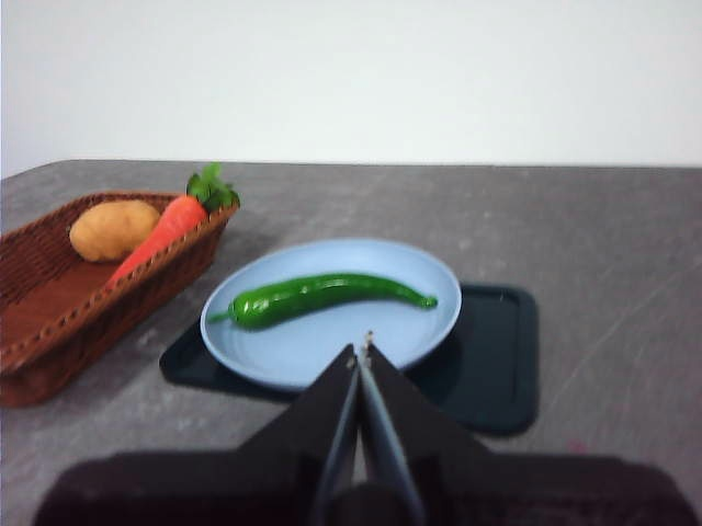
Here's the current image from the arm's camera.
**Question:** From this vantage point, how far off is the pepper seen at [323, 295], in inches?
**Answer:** 16 inches

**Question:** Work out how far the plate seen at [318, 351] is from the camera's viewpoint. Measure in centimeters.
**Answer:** 37 centimeters

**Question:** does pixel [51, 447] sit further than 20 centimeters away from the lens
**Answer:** yes

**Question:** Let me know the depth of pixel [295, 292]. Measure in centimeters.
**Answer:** 39 centimeters

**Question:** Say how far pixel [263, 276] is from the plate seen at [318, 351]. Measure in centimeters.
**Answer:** 11 centimeters

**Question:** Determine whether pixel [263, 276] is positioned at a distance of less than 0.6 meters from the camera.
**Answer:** yes

